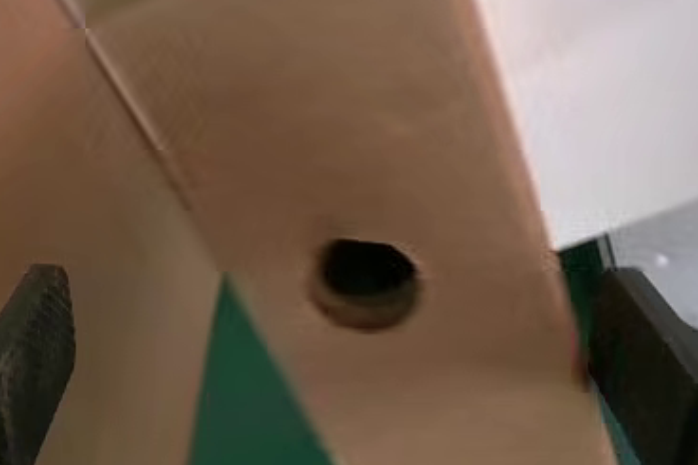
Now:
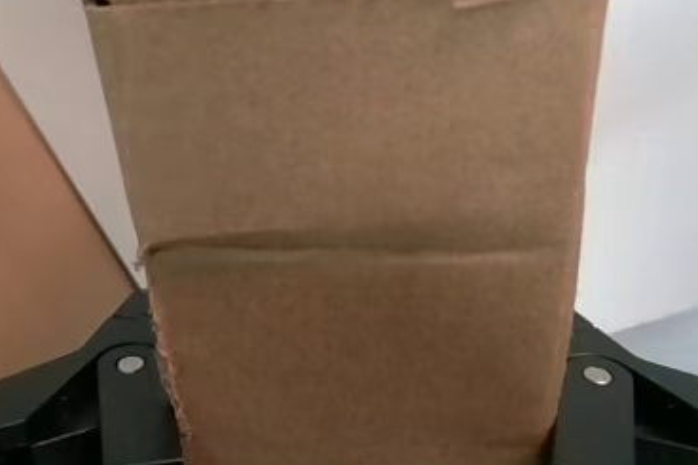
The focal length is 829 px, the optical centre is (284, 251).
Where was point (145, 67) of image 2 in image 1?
moved
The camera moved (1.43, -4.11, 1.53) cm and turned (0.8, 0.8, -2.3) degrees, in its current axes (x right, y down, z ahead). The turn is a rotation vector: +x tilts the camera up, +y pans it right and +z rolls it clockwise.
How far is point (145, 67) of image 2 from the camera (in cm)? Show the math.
In image 1: it moved, so can't triangulate
Estimated depth ≈ 8.6 cm
